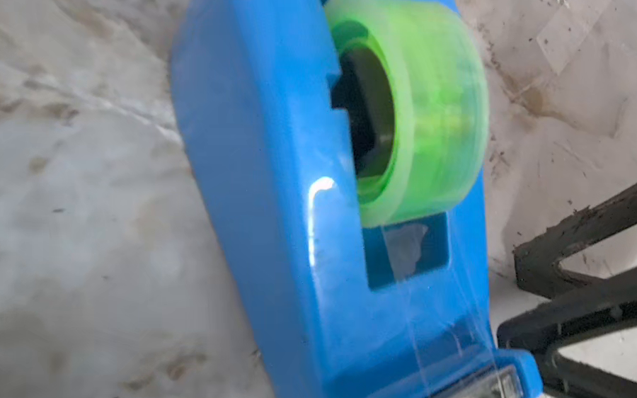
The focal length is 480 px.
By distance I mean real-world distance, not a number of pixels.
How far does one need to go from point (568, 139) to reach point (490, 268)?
7.6 centimetres

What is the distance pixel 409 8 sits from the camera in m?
0.093

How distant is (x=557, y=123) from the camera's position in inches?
7.43

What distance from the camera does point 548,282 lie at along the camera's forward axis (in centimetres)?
14.7

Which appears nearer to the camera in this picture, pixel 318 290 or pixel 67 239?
pixel 318 290

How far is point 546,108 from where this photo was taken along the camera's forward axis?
0.189 m

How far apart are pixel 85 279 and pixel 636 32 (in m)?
0.270

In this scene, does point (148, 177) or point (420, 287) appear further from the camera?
point (148, 177)

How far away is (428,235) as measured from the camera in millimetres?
109

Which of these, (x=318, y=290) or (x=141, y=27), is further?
(x=141, y=27)

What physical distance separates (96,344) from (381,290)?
0.198 ft

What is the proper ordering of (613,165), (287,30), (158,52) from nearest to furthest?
(287,30)
(158,52)
(613,165)

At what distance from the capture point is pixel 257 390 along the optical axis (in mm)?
120

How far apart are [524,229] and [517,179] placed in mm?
19

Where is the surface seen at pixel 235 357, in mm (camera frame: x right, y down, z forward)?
(-19, 36, 121)

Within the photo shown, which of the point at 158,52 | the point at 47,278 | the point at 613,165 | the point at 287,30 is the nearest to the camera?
the point at 287,30

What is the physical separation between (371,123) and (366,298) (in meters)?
0.034

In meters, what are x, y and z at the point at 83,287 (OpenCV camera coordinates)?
(-0.047, 0.018, 0.117)

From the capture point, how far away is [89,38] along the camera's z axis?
134 millimetres

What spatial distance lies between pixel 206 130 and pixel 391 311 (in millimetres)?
56

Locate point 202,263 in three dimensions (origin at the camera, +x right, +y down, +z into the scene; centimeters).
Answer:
(-2.6, 1.5, 12.6)

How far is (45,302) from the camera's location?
11.4 cm

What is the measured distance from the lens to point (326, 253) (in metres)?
0.095
